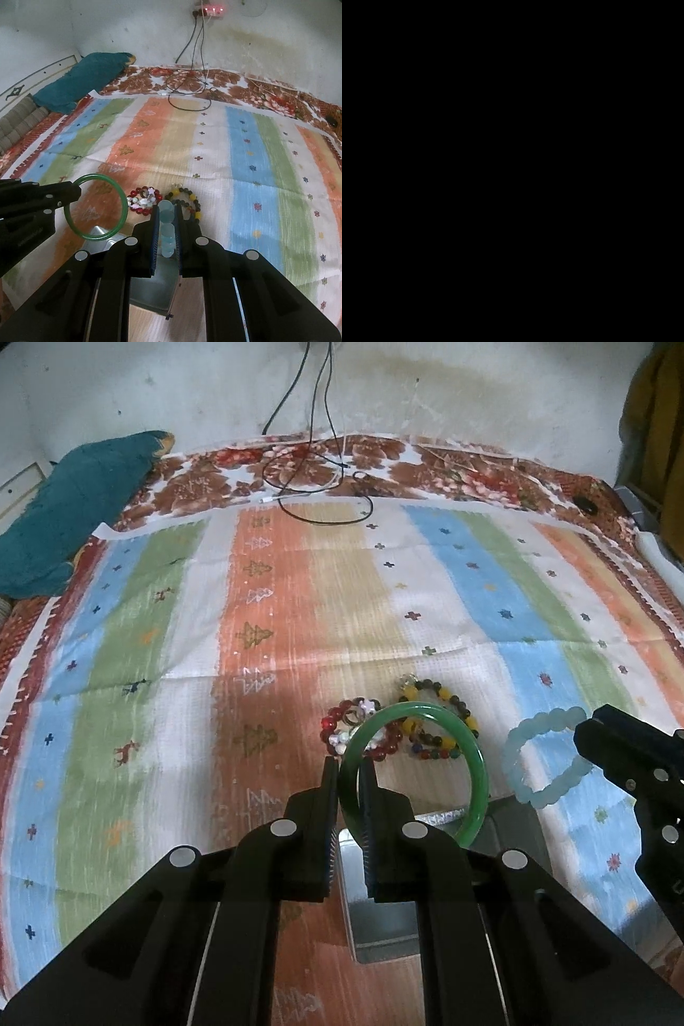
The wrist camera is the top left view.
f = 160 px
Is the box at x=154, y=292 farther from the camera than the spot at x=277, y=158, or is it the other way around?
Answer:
It would be the spot at x=277, y=158.
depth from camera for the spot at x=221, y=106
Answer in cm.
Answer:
Roughly 59.4 cm.
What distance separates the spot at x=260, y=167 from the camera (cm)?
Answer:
The depth is 37.5 cm.
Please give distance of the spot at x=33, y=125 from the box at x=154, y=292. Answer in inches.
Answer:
Straight line: 32.5 in.
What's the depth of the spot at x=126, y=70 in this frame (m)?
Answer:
Close to 0.853 m.
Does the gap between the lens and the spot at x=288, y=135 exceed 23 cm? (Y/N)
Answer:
Y
